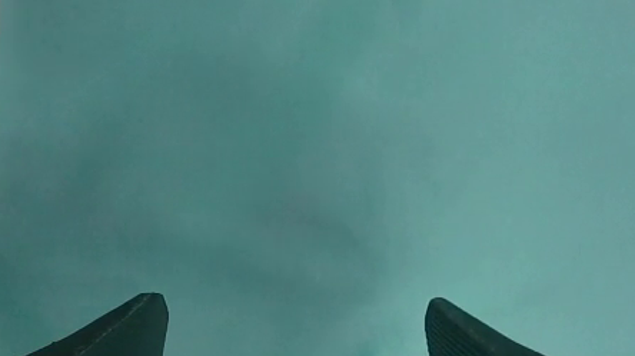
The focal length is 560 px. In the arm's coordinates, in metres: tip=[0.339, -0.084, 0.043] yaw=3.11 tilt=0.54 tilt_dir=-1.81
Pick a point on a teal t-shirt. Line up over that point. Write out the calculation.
Teal t-shirt: pixel (302, 116)
Spot straight below the gripper: (281, 272)
Offset right in the picture ≈ 0.007 m
Offset up in the picture ≈ 0.047 m
Picture right, in the arm's axes = (cos(yaw), sin(yaw)) = (cos(3.11), sin(3.11)) = (-1.000, 0.032)
Picture up, in the arm's axes = (-sin(yaw), cos(yaw)) = (-0.032, -1.000)
Move = offset right * picture right + offset up * picture up = 0.007 * (-1.000, 0.032) + 0.047 * (-0.032, -1.000) = (-0.009, -0.047) m
Goal = tip + move = (0.339, -0.084) + (-0.009, -0.047) = (0.330, -0.131) m
Distance to move = sqrt((-0.009)^2 + (-0.047)^2) = 0.048 m
Already lined up (within 0.02 m)? 0.048 >= 0.02, so no
